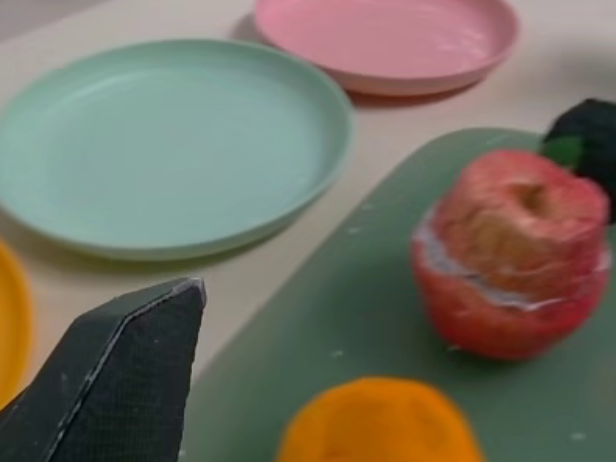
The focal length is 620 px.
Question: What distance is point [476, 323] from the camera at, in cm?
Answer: 21.7 cm

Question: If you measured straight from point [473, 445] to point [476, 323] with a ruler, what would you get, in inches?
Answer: 2.4 in

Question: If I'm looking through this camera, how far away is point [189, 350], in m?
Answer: 0.094 m

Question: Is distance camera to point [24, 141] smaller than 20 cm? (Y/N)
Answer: N

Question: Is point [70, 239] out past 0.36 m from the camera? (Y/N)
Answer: N

